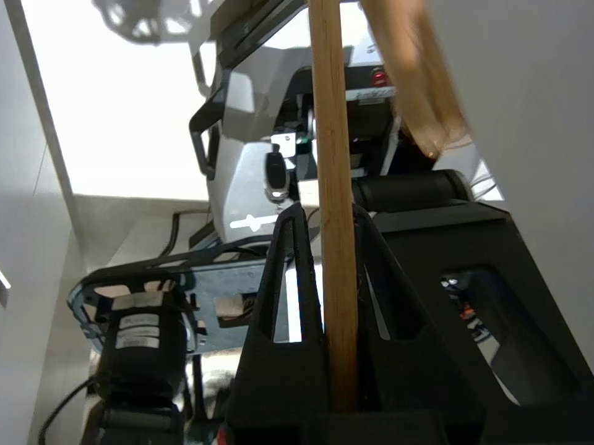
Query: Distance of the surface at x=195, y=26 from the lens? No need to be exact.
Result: 74 cm
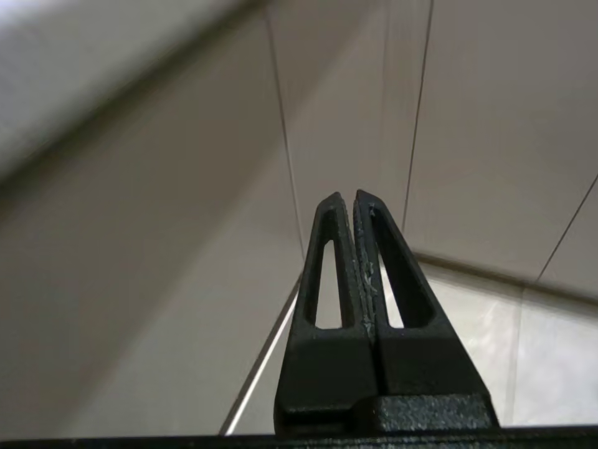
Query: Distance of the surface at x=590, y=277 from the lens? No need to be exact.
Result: 83 cm
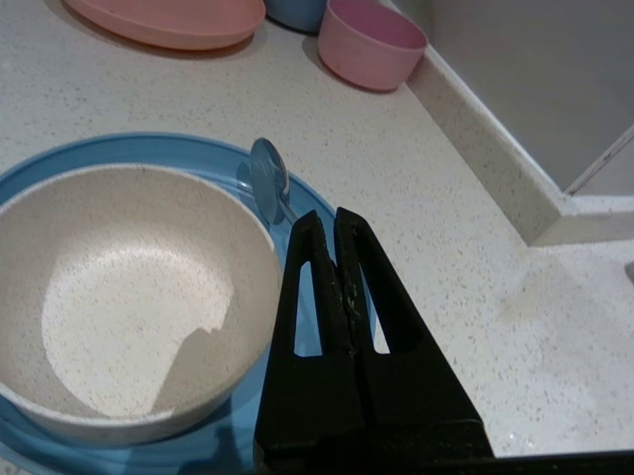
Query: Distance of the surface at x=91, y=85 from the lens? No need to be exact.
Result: 31 cm
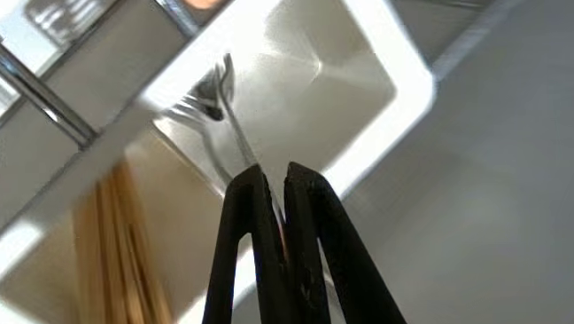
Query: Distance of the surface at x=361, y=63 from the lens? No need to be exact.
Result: 22 cm
